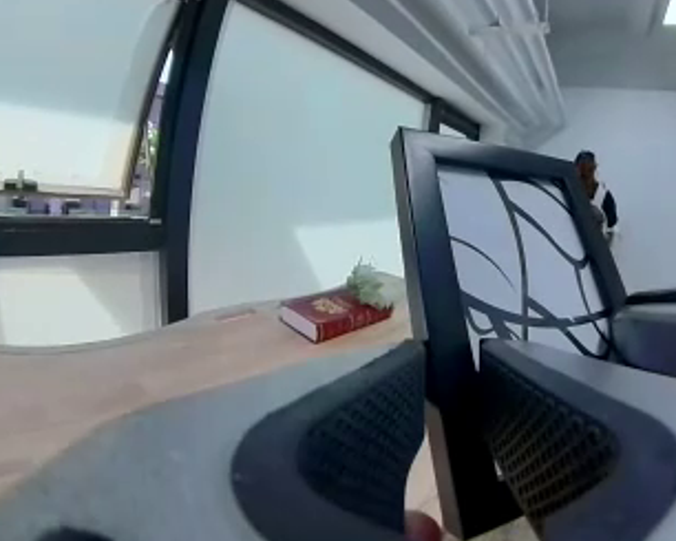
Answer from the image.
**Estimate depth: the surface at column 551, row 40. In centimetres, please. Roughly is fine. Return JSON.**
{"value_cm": 275}

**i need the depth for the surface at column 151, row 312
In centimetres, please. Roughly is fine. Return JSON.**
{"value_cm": 116}

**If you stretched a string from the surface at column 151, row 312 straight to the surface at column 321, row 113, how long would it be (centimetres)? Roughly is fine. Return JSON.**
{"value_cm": 108}

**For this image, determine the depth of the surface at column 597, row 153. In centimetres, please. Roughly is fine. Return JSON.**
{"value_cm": 269}

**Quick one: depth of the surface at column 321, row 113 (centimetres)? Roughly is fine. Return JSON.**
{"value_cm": 149}

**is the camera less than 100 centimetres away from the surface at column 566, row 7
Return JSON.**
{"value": false}

